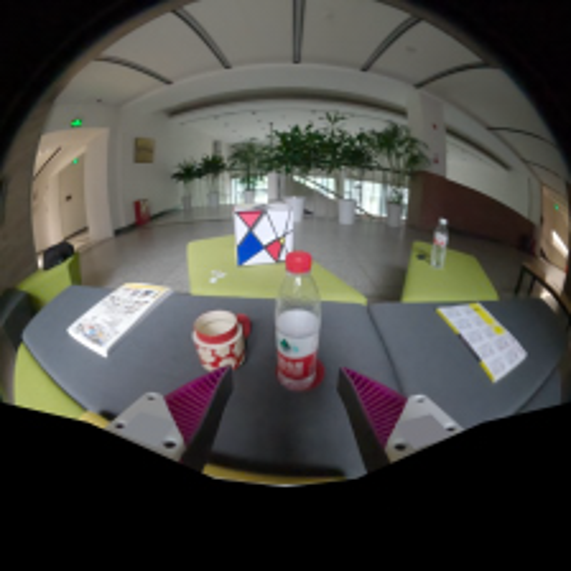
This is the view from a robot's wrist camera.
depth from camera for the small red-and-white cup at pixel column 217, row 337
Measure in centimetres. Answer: 34.9
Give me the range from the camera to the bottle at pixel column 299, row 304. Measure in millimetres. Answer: 278
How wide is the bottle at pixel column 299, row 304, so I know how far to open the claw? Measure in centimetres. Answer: 5.8
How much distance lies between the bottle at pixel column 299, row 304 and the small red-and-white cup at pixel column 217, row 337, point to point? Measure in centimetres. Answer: 16.0
